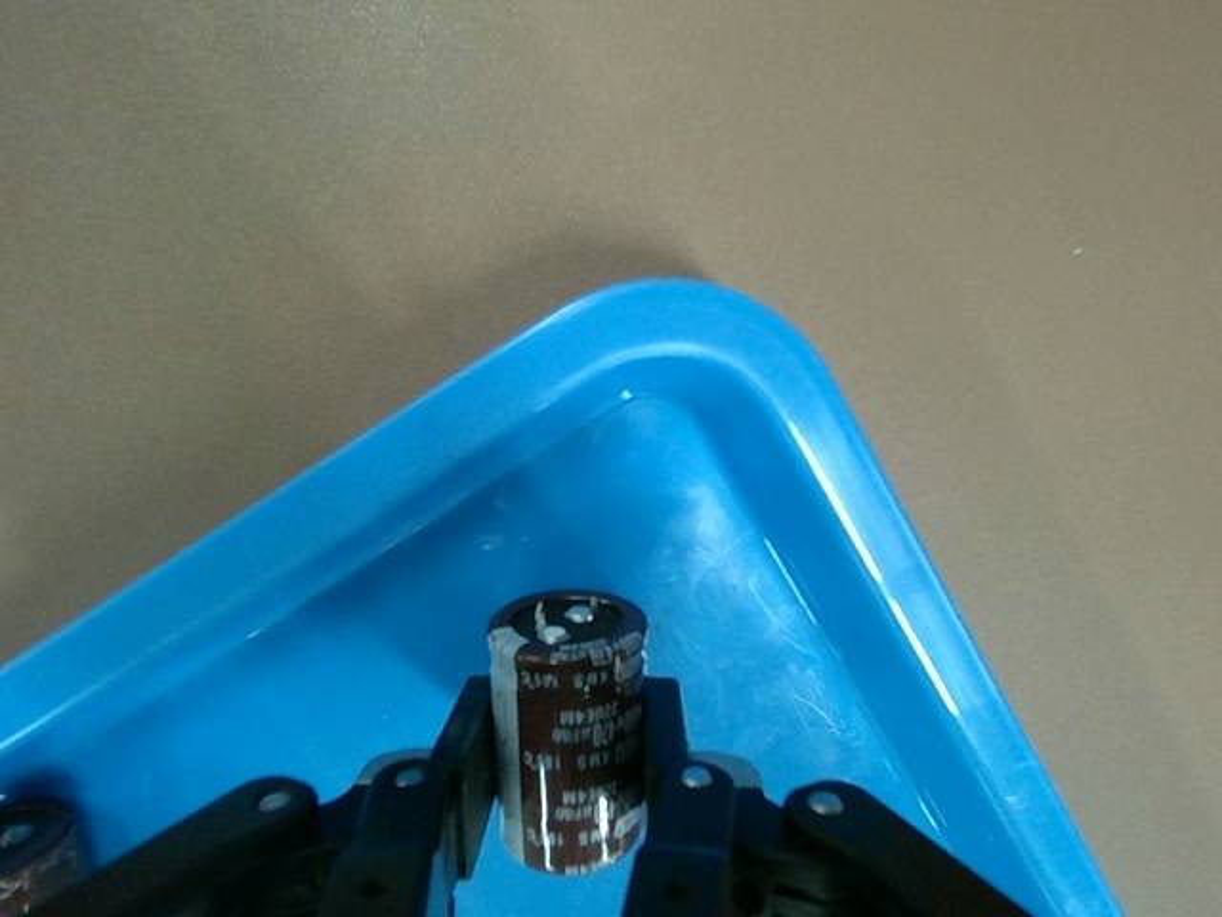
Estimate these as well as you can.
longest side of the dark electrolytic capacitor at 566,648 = 51 millimeters
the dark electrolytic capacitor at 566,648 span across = 26 millimeters
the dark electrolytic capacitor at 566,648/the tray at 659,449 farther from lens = the tray
